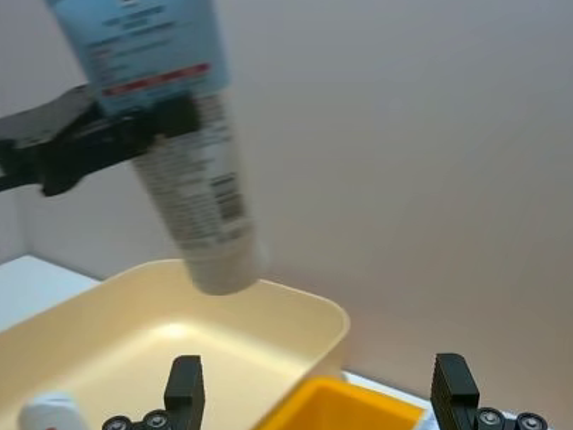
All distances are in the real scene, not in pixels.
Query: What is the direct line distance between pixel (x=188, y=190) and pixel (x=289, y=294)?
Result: ~27.6 centimeters
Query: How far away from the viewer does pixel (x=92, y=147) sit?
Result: ~25.3 centimeters
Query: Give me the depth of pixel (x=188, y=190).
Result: ~28.5 centimeters
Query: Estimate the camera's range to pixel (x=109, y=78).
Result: ~26.1 centimeters
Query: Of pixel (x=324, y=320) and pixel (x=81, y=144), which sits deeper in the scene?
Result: pixel (x=324, y=320)
